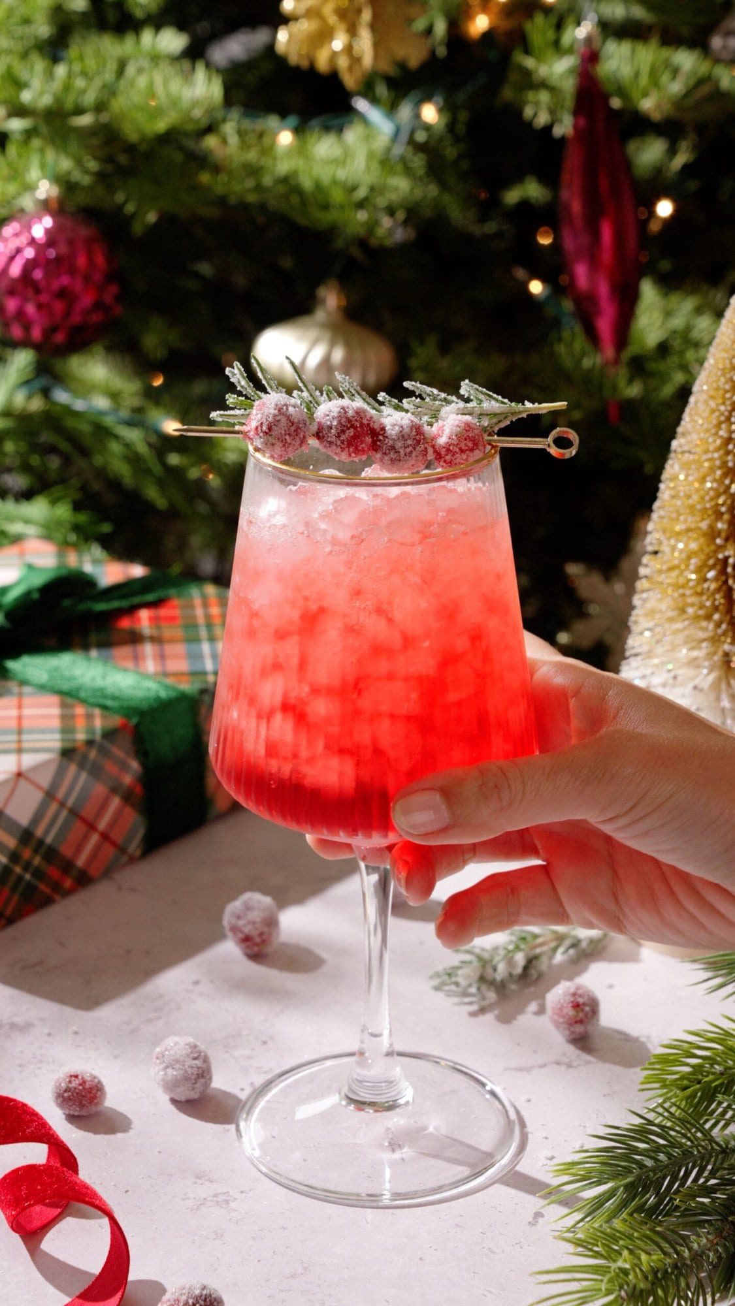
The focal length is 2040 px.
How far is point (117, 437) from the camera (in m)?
1.022
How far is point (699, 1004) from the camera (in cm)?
65.4
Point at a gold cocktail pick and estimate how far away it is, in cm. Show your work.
Position in the image: (551, 441)
Endpoints: (170, 430), (578, 441)
Apparent span = √((578 − 170)² + (441 − 430)²) = 408 px
True span ≈ 11.0 cm
Distance = focal length × true span / apparent span = 2040 × 11.0 / 408 = 55.0 cm
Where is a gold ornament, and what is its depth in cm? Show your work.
Position in the image: (327, 346)
Endpoints: (257, 337), (395, 356)
Apparent span = √((395 − 257)² + (356 − 337)²) = 139 px
True span ≈ 6.3 cm
Distance = focal length × true span / apparent span = 2040 × 6.3 / 139 = 92.5 cm
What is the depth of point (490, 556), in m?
0.542
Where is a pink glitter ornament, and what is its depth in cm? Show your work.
Position in the image: (598, 218)
Endpoints: (587, 48), (608, 364)
Apparent span = √((608 − 587)² + (364 − 48)²) = 317 px
True span ≈ 12.6 cm
Distance = focal length × true span / apparent span = 2040 × 12.6 / 317 = 81.1 cm
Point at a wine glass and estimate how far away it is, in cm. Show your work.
Position in the image: (331, 760)
Endpoints: (368, 467), (378, 1204)
Apparent span = √((378 − 368)² + (1204 − 467)²) = 737 px
True span ≈ 19.6 cm
Distance = focal length × true span / apparent span = 2040 × 19.6 / 737 = 54.3 cm
